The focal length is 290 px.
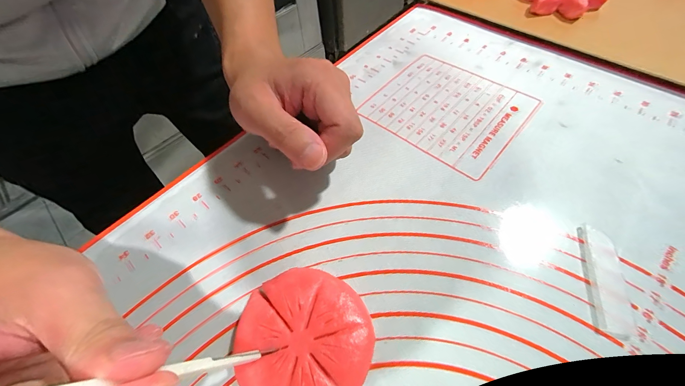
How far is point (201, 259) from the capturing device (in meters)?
0.193

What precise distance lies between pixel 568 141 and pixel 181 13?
50.0 cm

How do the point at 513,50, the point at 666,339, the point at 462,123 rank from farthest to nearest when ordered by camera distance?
the point at 513,50 → the point at 462,123 → the point at 666,339

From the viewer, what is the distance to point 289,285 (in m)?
0.167

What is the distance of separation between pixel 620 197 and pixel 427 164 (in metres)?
0.122

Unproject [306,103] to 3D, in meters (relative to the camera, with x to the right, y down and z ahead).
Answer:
(-0.022, -0.055, 0.180)

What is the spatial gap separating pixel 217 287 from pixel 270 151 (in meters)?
0.108

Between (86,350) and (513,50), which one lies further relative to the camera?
(513,50)

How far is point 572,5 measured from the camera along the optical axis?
0.275 metres

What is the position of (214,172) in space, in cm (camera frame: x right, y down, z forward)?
(-10.1, -1.6, 23.0)

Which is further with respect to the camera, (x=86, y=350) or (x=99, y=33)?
(x=99, y=33)

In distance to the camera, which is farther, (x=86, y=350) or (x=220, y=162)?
(x=220, y=162)

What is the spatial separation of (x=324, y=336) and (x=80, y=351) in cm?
9.7

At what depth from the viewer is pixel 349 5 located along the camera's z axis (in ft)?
3.671

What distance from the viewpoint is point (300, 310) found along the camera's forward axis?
0.158m

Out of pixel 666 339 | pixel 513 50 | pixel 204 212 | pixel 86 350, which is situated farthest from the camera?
pixel 513 50

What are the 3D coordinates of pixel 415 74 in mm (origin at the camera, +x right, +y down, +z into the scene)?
(67, -109, 270)

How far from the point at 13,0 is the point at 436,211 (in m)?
0.435

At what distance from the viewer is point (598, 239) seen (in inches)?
6.79

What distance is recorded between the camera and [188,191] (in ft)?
0.725

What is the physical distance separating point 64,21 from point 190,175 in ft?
0.917

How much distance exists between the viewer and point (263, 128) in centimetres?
17.1

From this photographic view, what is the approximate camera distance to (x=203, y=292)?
18.1 centimetres
